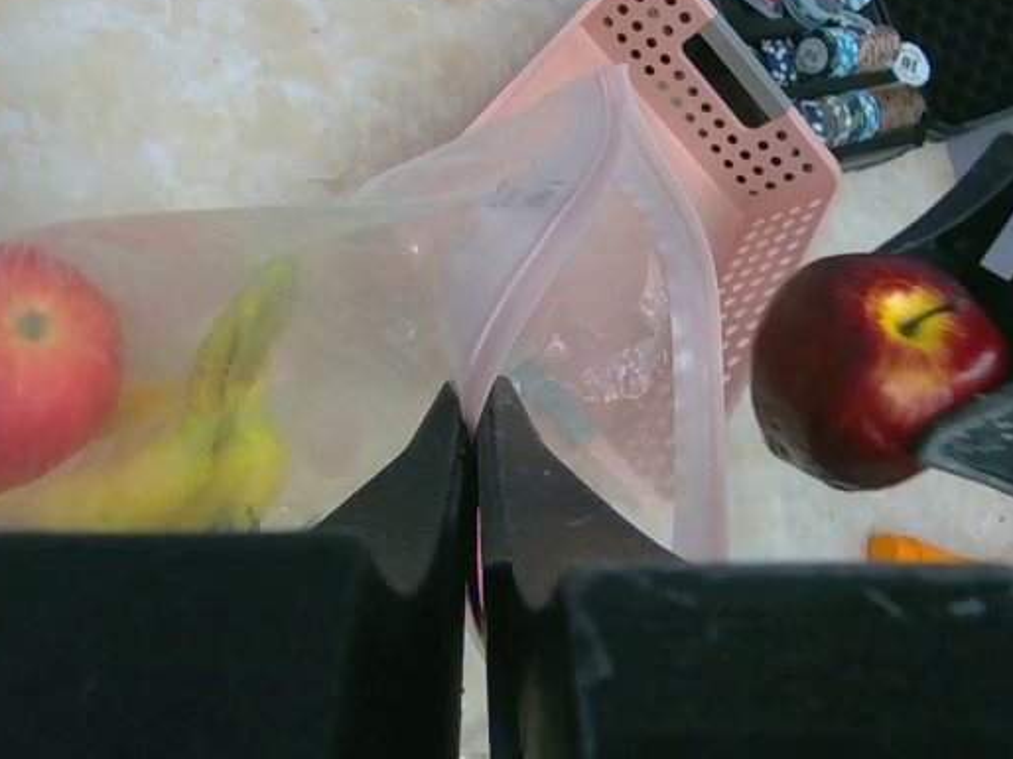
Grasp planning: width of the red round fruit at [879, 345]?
3.0 inches
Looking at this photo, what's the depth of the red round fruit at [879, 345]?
9.8 inches
